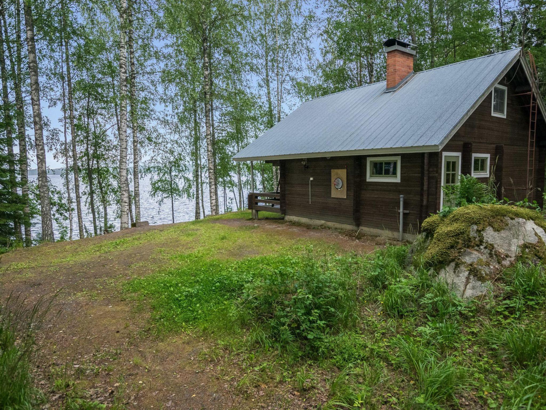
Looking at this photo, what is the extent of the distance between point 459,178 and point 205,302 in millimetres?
6861

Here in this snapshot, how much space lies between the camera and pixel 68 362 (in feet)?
11.2

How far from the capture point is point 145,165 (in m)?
21.6

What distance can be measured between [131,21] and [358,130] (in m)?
9.57

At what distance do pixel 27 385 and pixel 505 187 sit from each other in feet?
42.7

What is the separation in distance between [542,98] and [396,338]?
20.8 meters

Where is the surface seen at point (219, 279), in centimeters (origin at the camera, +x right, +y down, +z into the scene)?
(-97, 136, 564)

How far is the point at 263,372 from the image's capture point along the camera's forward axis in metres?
3.32

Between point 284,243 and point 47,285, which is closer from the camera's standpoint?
point 47,285

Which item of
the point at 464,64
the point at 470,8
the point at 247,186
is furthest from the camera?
the point at 247,186

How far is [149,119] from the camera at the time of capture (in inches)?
656

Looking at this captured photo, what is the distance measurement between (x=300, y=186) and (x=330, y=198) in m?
1.57

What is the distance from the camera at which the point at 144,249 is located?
872cm

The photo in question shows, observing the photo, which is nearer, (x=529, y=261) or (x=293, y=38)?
(x=529, y=261)

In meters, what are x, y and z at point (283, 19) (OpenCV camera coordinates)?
(0.69, -11.86, 19.81)

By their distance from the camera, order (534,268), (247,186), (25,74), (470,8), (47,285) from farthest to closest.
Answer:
(247,186) > (470,8) > (25,74) > (47,285) > (534,268)

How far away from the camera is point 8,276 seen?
21.1ft

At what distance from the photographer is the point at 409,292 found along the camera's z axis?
4.05m

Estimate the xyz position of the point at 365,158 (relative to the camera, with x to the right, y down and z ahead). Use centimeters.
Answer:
(293, -145, 980)

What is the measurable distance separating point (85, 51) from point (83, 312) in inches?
601

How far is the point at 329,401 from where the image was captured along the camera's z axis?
2.79 metres

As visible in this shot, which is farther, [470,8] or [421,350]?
[470,8]

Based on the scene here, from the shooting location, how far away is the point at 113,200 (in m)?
23.1
